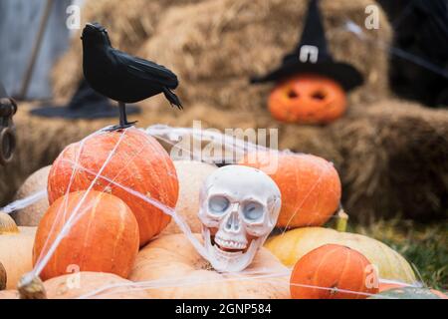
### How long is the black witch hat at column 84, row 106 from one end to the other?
I make the black witch hat at column 84, row 106 about 0.40 metres.

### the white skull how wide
It measures about 0.13 metres.

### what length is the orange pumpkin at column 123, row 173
Best guess, 0.22 metres.

